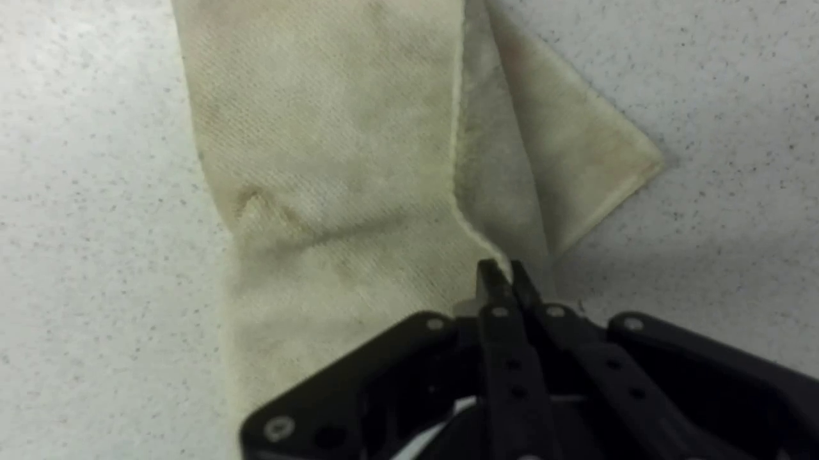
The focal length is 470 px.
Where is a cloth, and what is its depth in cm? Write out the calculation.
Pixel: (416, 151)
Opposite edges: (218, 210), (656, 149)
Span in the image = sqrt((656 - 218)^2 + (210 - 149)^2) = 442 px
Physical span: about 18.9 cm
Distance = focal length * physical span / span in the image = 470 * 18.9 / 442 = 20.1 cm
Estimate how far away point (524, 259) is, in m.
0.20
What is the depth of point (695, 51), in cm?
18.9
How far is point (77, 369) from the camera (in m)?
0.23
